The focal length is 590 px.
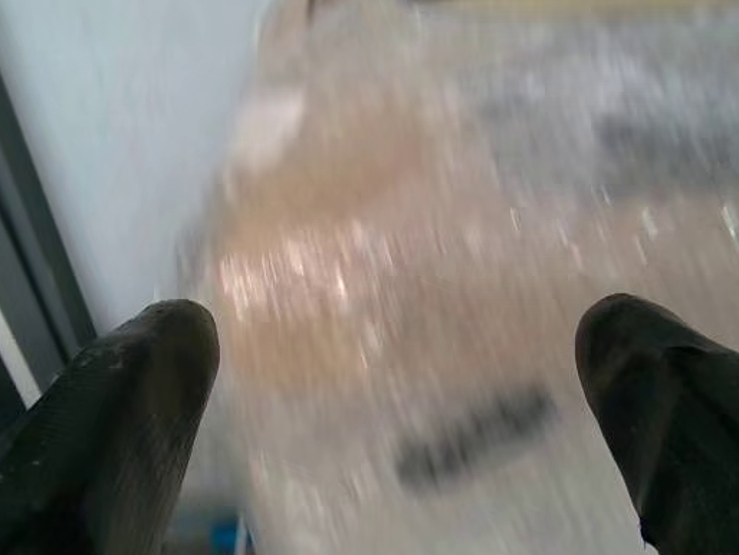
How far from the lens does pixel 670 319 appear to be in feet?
0.283

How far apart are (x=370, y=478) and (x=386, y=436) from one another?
0.019 meters

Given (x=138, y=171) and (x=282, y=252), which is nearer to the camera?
(x=282, y=252)

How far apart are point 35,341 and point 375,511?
0.732 metres

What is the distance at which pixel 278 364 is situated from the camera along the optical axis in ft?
0.566

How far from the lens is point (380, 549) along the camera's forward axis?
0.203 metres

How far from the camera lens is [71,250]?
76.6 cm

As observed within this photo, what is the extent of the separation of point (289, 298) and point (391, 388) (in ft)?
0.131

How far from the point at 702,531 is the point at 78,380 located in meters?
0.078

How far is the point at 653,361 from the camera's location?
0.080 metres

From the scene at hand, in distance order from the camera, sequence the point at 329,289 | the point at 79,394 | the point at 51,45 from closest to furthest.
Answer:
1. the point at 79,394
2. the point at 329,289
3. the point at 51,45

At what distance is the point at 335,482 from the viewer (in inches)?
7.43

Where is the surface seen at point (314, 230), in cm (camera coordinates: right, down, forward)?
(-1.7, -1.4, 17.6)

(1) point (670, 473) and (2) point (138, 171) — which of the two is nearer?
(1) point (670, 473)

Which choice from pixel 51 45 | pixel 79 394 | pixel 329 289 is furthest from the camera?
pixel 51 45

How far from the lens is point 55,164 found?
70.3 centimetres

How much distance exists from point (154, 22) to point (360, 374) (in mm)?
588

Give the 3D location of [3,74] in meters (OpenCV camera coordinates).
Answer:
(-0.400, -0.222, 0.641)

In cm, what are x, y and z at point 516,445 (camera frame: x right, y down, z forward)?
(4.4, 5.0, 17.4)

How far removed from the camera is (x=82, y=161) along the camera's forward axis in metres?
0.705

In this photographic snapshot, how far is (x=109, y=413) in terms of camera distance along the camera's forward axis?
6.6 cm

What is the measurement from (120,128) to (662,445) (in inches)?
28.34

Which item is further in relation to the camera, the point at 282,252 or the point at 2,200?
the point at 2,200
